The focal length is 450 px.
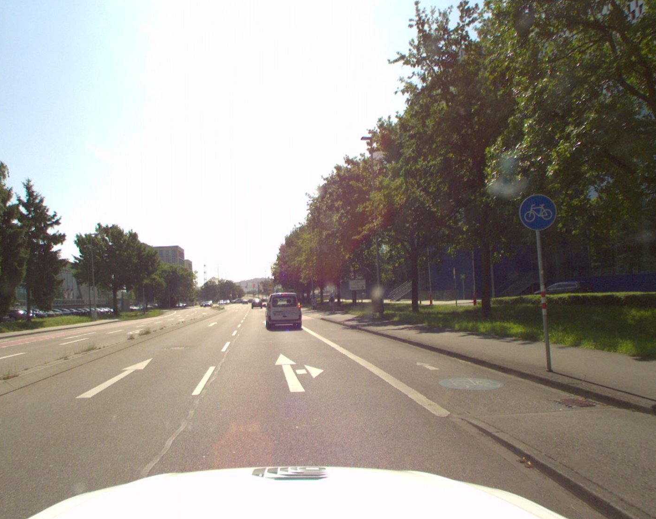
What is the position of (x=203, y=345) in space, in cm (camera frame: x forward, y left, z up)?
(1446, 417, -282)

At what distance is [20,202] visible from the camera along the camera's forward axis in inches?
1561

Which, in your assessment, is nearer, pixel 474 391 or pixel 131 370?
pixel 474 391

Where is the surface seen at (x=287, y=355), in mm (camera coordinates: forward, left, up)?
(11584, 1097, -2468)

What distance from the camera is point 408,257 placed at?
31643mm

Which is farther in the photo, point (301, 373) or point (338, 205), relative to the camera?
point (338, 205)

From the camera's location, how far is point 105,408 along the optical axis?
19.9ft

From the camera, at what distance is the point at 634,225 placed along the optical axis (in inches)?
685

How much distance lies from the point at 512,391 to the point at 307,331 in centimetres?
1357

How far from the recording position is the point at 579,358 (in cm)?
896

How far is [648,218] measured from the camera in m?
17.0

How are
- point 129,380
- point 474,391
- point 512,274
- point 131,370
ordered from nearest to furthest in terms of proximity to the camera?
point 474,391 → point 129,380 → point 131,370 → point 512,274

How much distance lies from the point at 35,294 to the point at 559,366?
1720 inches

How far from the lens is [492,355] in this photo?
9885 millimetres

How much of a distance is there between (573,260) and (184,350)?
1795 inches

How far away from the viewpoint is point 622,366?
7862 millimetres

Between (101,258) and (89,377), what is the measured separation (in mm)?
61108

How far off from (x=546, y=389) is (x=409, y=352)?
4.86 m

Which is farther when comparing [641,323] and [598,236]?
[598,236]

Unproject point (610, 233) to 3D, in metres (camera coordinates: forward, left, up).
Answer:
(24.15, -13.81, 1.18)

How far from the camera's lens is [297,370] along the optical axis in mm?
9005

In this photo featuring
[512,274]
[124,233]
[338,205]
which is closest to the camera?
[338,205]

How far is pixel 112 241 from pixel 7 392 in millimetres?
61514
